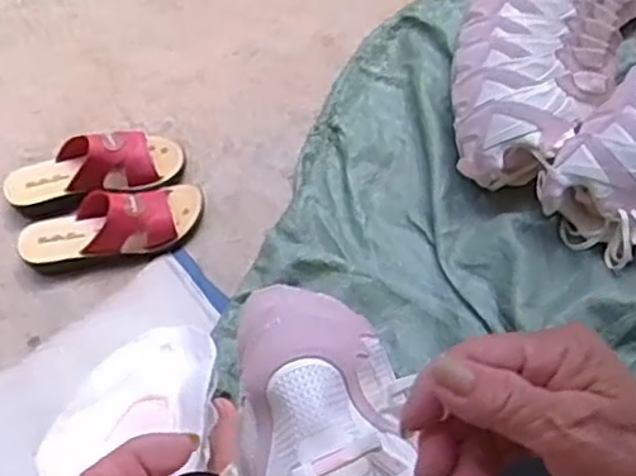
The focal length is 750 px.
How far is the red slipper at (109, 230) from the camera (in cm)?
94.3
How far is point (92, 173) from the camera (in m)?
0.95
